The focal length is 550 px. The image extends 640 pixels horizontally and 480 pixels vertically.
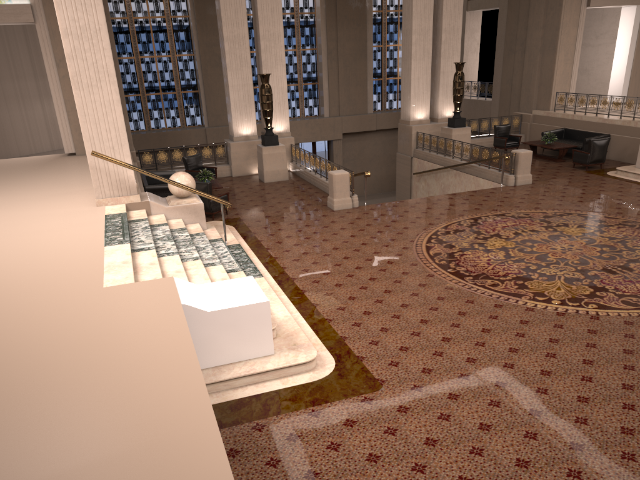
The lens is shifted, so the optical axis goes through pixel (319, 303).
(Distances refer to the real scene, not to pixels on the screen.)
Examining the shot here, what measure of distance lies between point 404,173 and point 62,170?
10583 mm

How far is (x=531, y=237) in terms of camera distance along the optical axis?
33.0 ft

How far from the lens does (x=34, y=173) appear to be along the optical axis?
42.1ft

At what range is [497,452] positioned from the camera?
4804 millimetres

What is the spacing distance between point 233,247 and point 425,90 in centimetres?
1087

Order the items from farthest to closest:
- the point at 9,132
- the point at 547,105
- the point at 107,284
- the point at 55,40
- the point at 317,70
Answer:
the point at 317,70 → the point at 9,132 → the point at 547,105 → the point at 55,40 → the point at 107,284

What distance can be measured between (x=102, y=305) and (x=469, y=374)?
394 centimetres

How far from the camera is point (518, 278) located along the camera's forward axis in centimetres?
835

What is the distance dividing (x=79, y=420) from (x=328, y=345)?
335 cm

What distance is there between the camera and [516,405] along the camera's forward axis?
17.7 ft

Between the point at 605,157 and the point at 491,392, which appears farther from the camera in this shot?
the point at 605,157

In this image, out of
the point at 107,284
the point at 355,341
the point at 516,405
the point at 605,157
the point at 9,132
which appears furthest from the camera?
the point at 9,132

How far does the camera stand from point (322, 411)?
5461 millimetres

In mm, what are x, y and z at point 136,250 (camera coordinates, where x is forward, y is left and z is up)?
(7699, 2565, 731)

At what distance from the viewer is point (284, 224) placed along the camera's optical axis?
11.5 metres

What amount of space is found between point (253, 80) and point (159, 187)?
12298 mm

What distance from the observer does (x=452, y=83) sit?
1781 centimetres

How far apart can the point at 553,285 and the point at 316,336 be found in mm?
3690

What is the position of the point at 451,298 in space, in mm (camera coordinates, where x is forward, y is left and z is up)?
(7773, -1857, 67)

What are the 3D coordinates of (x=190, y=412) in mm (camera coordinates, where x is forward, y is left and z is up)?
(3891, 912, -770)

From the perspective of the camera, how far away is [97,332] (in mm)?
5103

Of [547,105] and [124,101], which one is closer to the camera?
[124,101]
